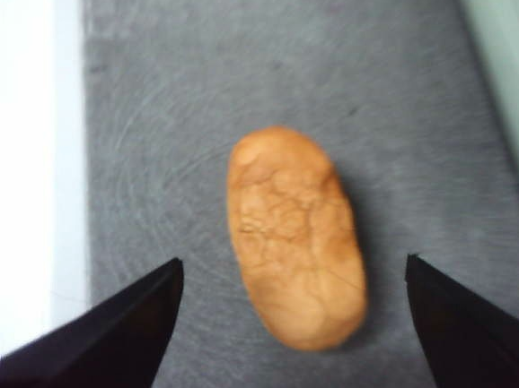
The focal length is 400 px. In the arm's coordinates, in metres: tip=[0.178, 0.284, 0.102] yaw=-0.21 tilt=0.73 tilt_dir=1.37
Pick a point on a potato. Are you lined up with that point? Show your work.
Potato: pixel (296, 238)
Spot straight below the gripper: (296, 280)
Offset right in the picture ≈ 0.001 m
Offset up in the picture ≈ 0.016 m
Picture right, in the arm's axes = (cos(yaw), sin(yaw)) = (cos(-0.21), sin(-0.21)) = (0.978, -0.208)
Picture up, in the arm's axes = (-sin(yaw), cos(yaw)) = (0.208, 0.978)
Move = offset right × picture right + offset up × picture up = 0.001 × (0.978, -0.208) + 0.016 × (0.208, 0.978) = (0.004, 0.015) m
New position = tip + move = (0.178, 0.284) + (0.004, 0.015) = (0.182, 0.299) m
Length of the move = √(0.004² + 0.015²) = 0.016 m
Lined up (within 0.02 m)? 0.016 < 0.02, so yes
